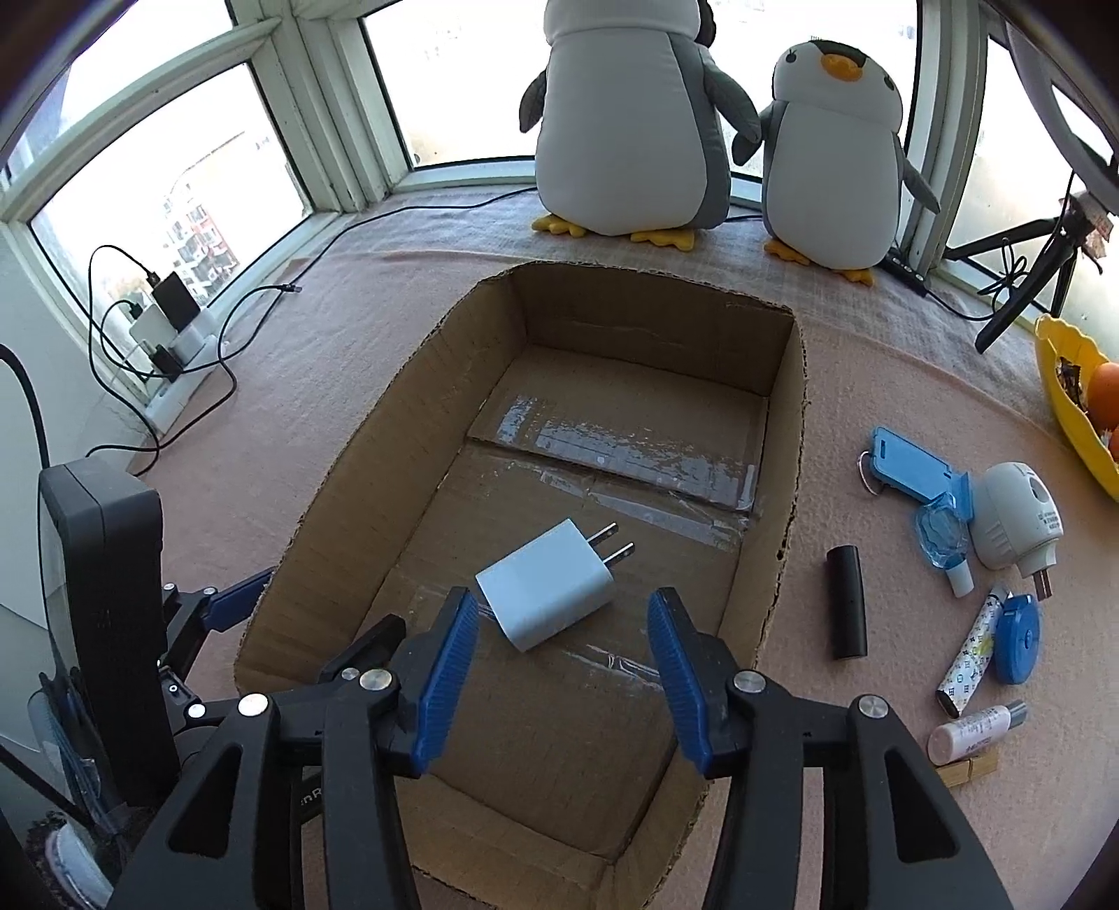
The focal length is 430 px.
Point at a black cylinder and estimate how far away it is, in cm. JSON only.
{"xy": [847, 610], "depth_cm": 15.0}
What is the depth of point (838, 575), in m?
0.16
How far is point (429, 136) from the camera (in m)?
0.43
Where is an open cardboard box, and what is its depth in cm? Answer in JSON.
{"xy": [787, 491], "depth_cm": 13.3}
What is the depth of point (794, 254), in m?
0.29
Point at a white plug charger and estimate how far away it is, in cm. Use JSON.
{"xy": [550, 592], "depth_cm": 15.9}
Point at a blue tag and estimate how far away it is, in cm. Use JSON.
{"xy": [910, 466], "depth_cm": 18.2}
